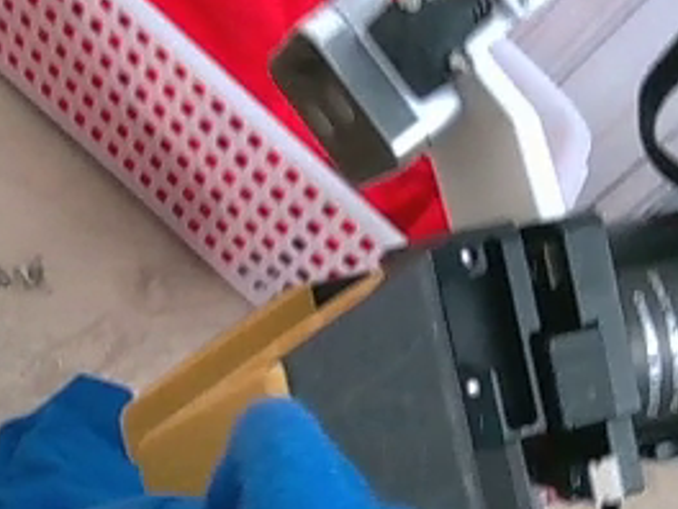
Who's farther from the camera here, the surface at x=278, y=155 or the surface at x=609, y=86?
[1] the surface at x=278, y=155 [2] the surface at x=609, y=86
2
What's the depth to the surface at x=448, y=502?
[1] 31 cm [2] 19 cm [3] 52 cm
2
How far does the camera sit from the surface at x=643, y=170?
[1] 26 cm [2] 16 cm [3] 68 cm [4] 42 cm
3
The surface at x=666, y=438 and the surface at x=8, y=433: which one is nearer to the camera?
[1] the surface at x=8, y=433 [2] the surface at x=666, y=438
2
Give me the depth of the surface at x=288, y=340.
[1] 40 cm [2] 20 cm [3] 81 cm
2
